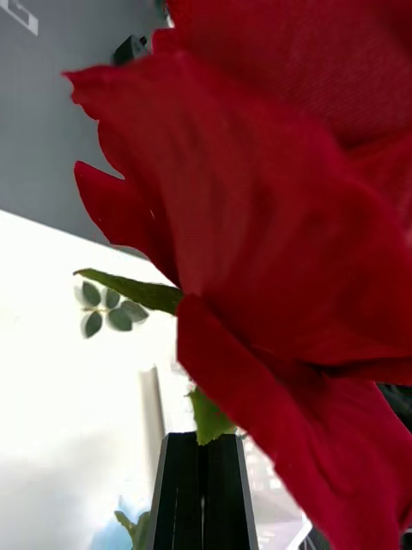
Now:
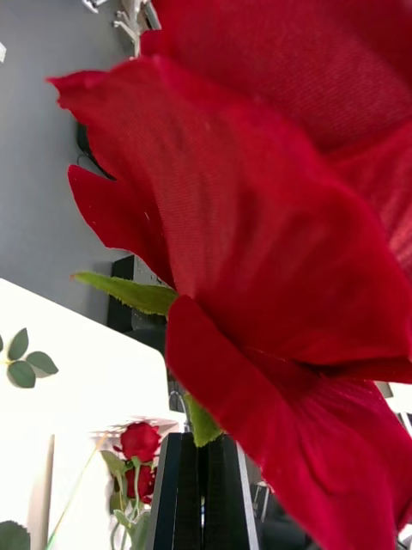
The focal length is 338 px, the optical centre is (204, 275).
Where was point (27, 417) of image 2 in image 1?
[131, 354]
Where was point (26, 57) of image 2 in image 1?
[56, 22]
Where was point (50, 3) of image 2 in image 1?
out of view
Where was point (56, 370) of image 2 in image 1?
[146, 315]
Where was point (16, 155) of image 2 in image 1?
[69, 127]
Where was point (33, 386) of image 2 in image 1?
[130, 329]
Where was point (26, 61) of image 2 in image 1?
[57, 27]
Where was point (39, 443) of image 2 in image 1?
[144, 375]
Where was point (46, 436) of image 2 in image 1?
[149, 370]
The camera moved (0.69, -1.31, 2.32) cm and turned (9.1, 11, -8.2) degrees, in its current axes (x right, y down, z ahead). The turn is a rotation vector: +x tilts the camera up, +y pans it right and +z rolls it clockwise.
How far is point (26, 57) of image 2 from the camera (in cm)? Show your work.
Same point in image 1: (56, 22)
Lens distortion: small
Without the rotation = (56, 22) rotated by (-9.1, -11, 8.2) degrees = (28, 57)
Shift in x = 28 − 26 = 2 px, too small to triangulate
Depth by eye ≈ 206.7 cm
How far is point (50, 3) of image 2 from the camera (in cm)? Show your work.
Same point in image 1: out of view, so can't triangulate
Depth by eye ≈ 253.8 cm
